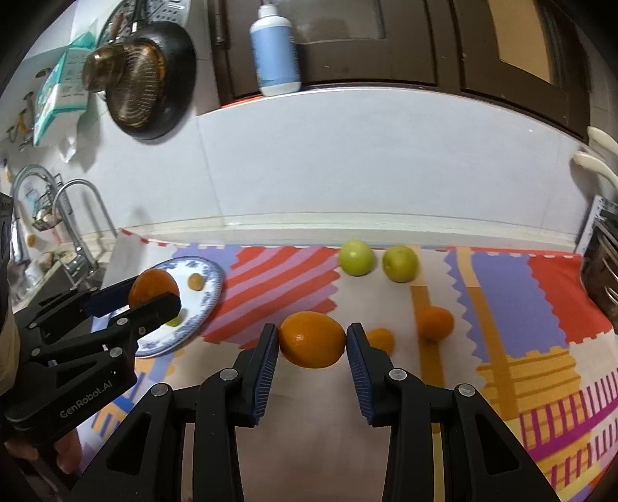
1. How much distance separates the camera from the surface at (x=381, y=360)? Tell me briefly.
0.087 m, roughly.
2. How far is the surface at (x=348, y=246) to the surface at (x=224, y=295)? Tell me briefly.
About 0.189 m apart.
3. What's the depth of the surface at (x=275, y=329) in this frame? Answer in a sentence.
That's 0.114 m.
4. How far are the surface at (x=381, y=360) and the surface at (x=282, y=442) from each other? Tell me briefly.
Just about 0.151 m.
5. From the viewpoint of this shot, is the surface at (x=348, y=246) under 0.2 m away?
No.
